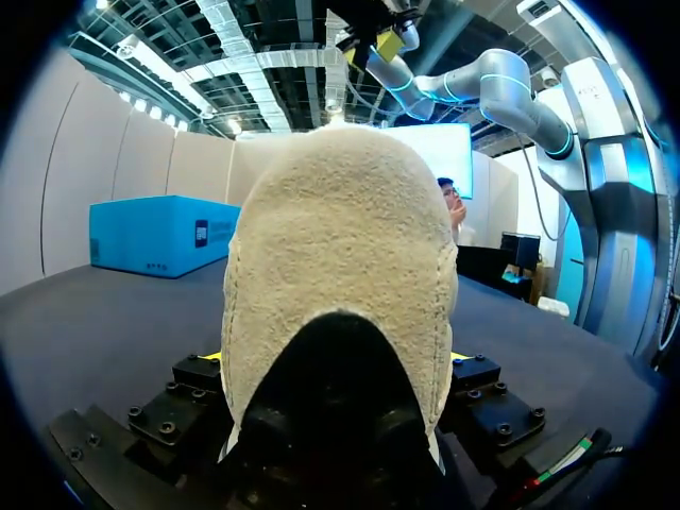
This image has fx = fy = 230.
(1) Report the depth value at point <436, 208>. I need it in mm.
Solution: Somewhere near 60 mm.
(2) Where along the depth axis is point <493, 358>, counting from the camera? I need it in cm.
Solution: 15.5 cm from the camera.
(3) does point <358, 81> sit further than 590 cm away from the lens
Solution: No.
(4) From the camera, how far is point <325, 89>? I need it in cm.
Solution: Maybe 391.3 cm.
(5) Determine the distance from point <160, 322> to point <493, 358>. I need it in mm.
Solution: Around 321 mm, point to point.
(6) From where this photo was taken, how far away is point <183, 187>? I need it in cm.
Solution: Its depth is about 197.4 cm.
